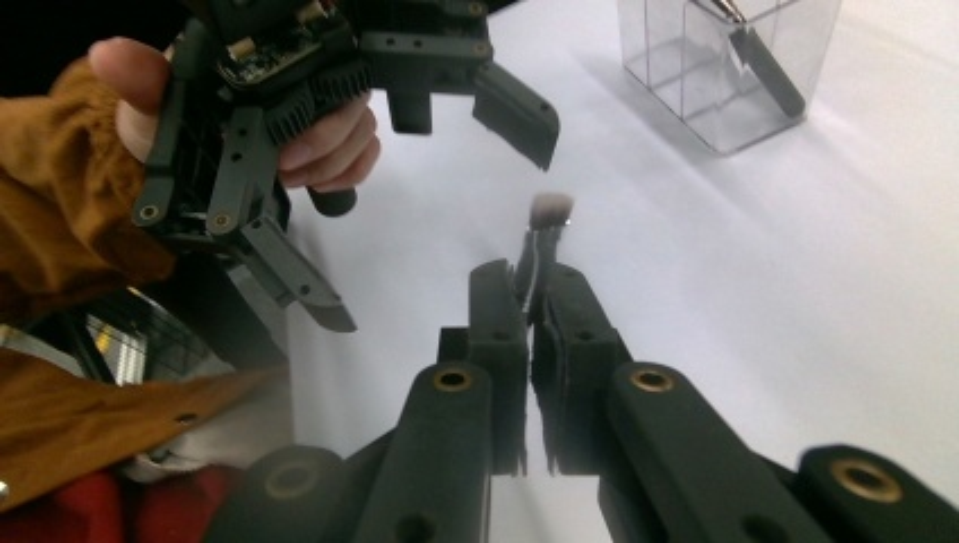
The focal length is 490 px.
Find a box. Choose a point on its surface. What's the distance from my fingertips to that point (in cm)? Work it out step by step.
Where the fingertips would meet: at (517, 299), depth ≈ 11.2 cm
Box: at (727, 57), depth ≈ 24.6 cm
Forward = object depth - fingertip depth = 24.6 - 11.2 = 13.4 cm
Right of the fingertips ≈ 11.7 cm
Down from the fingertips ≈ -11.4 cm
Total distance = √(forward² + right² + down²) = √(13.4² + 11.7² + (-11.4)²) = 21.1 cm
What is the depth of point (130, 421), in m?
0.339
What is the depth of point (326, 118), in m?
0.195
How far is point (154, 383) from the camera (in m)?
0.393
